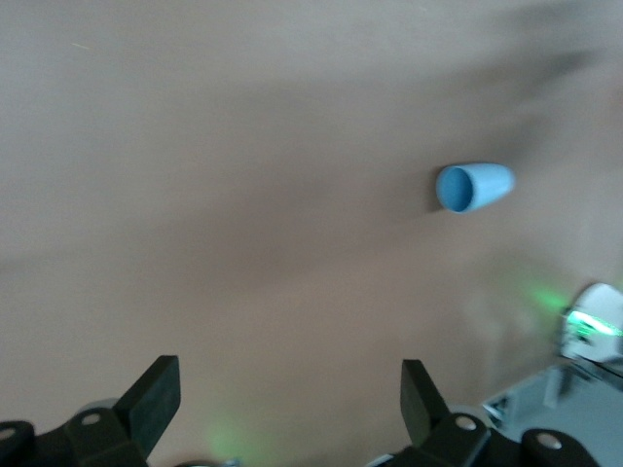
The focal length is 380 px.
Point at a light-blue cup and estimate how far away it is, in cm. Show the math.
Location: (468, 187)
Edges: (436, 188), (513, 188)
Apparent size = 513 − 436 = 77 px
Physical size ≈ 13.5 cm
Distance = focal length × physical size ÷ apparent size = 380 × 13.5 ÷ 77 = 66.6 cm
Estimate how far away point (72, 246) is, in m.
0.451
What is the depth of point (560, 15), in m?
0.618
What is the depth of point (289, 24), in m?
0.460
